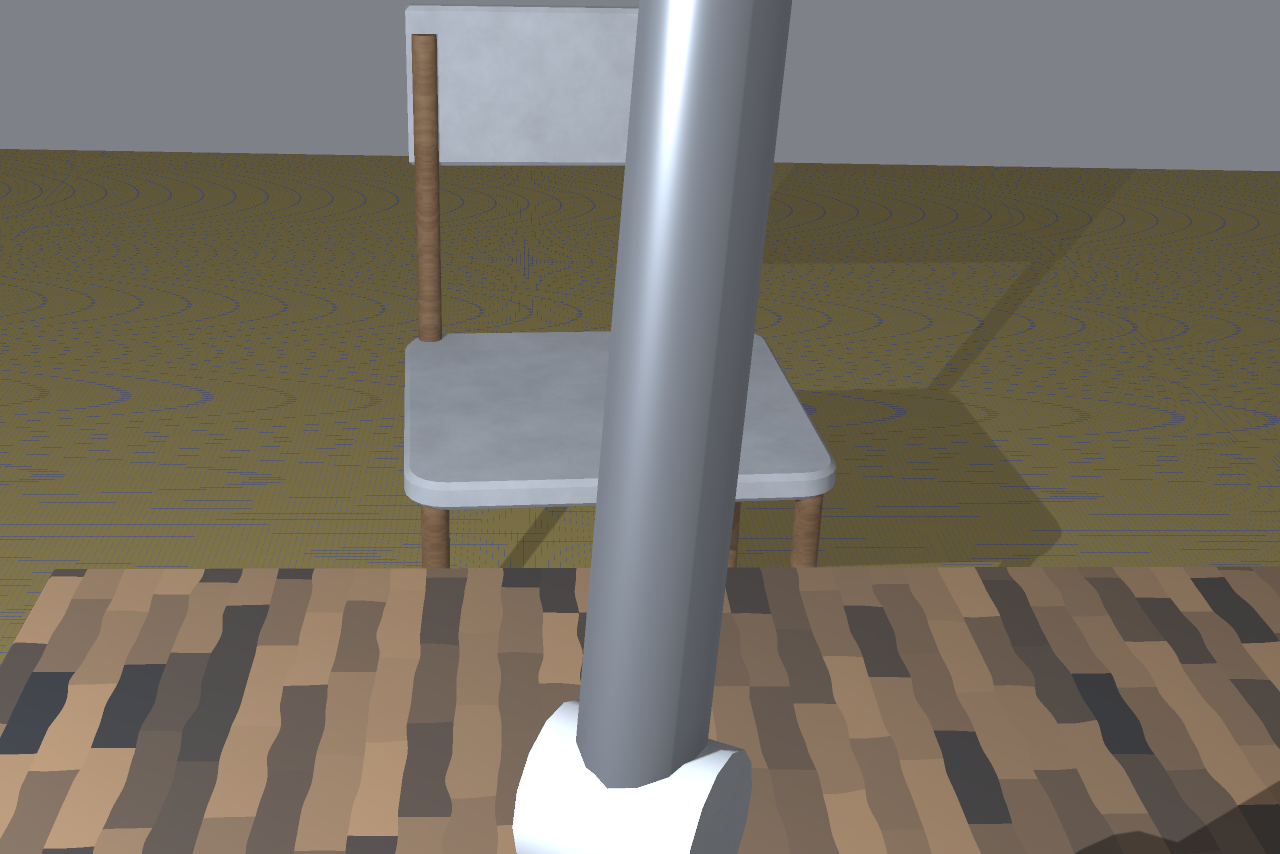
Query: Which one is closer up, the surface at (67,511) or the surface at (639,395)?
Result: the surface at (639,395)
Query: Need depth of the surface at (481,241) from the camera. No need to be exact.
Result: about 3.8 metres
Query: how far away is the surface at (595,674) from the camera in this shot
No need to be exact.
Result: about 0.5 metres
Query: 2 metres — is the surface at (931,311) closer than that to the camera?
Result: no
Query: whats closer to the camera the surface at (644,845) or the surface at (811,534)
Result: the surface at (644,845)
Query: I need the actual distance from the surface at (639,395) to the surface at (811,534), not the on-screen one. No need to be exact.
Result: about 1.2 metres
